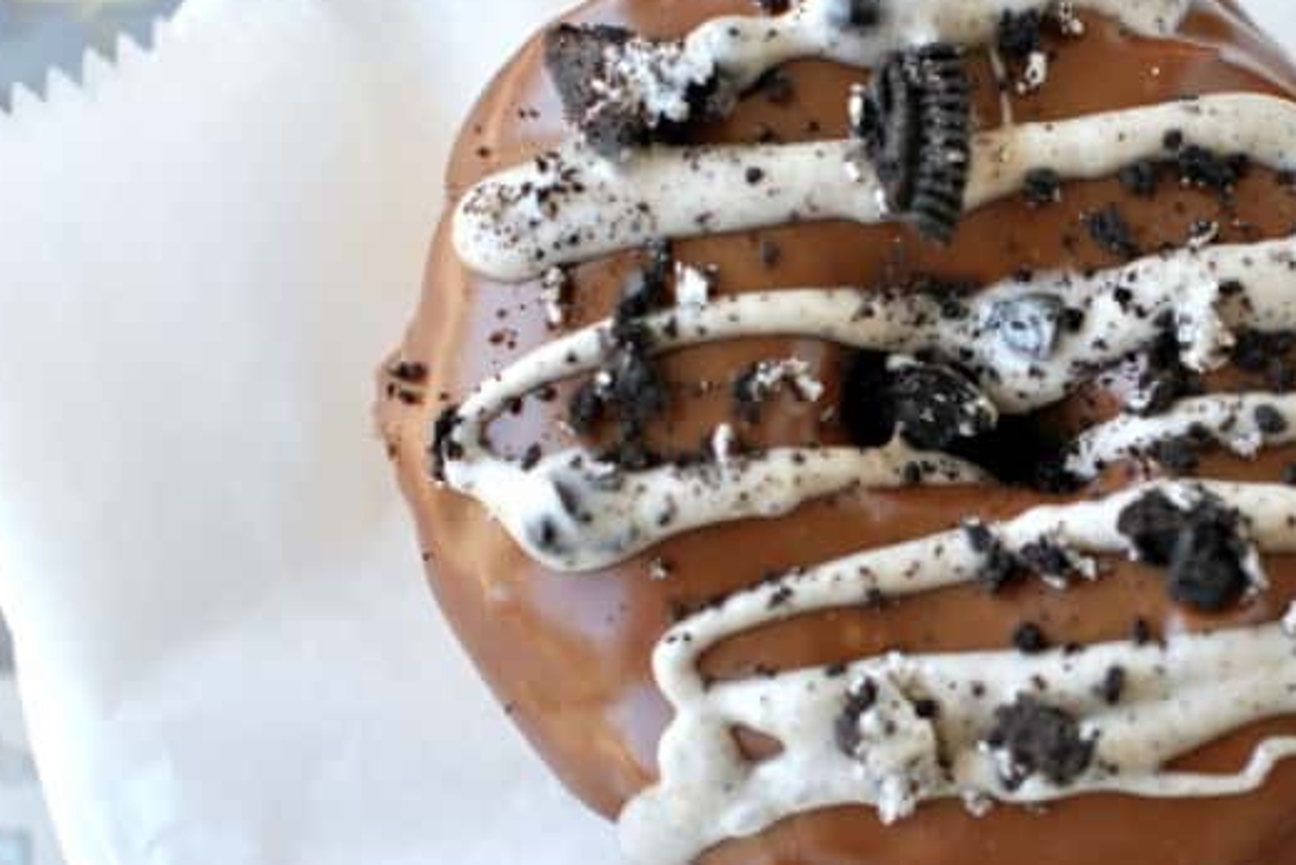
The direct distance between the crushed oreo cookie @ <918, 135> and the chocolate glazed donut @ <963, 439> works out to 0.9 in.
The distance from the camera to the crushed oreo cookie @ <918, 135> comes out to 10.5 in.
By my estimate, the surface at <1165, 472> is 10.5 in from the camera.
The actual distance between the surface at <1045, 532> and the surface at <322, 46> is close to 3.1 in.
The z-distance from the camera to the chocolate glazed donut @ <963, 439> is 10.7 in.
From where the picture was taken, the surface at <322, 46> is about 11.7 in away.
